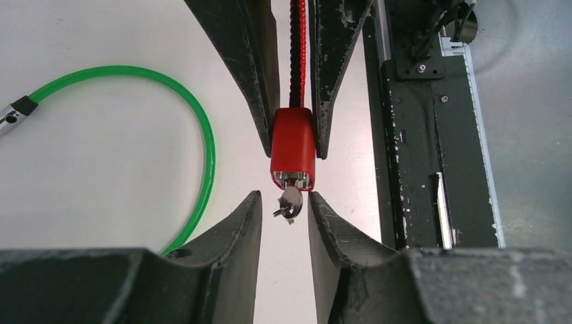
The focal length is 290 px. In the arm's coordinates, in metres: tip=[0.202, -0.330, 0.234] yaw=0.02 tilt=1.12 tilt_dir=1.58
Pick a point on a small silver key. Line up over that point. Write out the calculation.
Small silver key: at (291, 200)
Where the gripper would land: (284, 197)
Offset right in the picture ≈ 0.002 m
Offset up in the picture ≈ -0.003 m
Picture right, in the arm's axes = (cos(yaw), sin(yaw)) = (cos(0.02), sin(0.02)) = (1.000, 0.020)
Picture up, in the arm's axes = (-sin(yaw), cos(yaw)) = (-0.020, 1.000)
Move = offset right * picture right + offset up * picture up = 0.002 * (1.000, 0.020) + (-0.003) * (-0.020, 1.000) = (0.002, -0.003) m
Target = tip + move = (0.202, -0.330) + (0.002, -0.003) = (0.204, -0.333) m
Length of the move = sqrt(0.002^2 + (-0.003)^2) = 0.004 m
Lined up already (within 0.02 m)? 0.004 < 0.02, so yes
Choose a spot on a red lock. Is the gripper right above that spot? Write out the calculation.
Red lock: at (293, 156)
Where the gripper would land: (284, 197)
Offset right in the picture ≈ 0.003 m
Offset up in the picture ≈ 0.014 m
Picture right, in the arm's axes = (cos(yaw), sin(yaw)) = (cos(0.02), sin(0.02)) = (1.000, 0.020)
Picture up, in the arm's axes = (-sin(yaw), cos(yaw)) = (-0.020, 1.000)
Move = offset right * picture right + offset up * picture up = 0.003 * (1.000, 0.020) + 0.014 * (-0.020, 1.000) = (0.003, 0.014) m
Target = tip + move = (0.202, -0.330) + (0.003, 0.014) = (0.205, -0.316) m
Length of the move = sqrt(0.003^2 + 0.014^2) = 0.014 m
Lined up (within 0.02 m)? 0.014 < 0.02, so yes
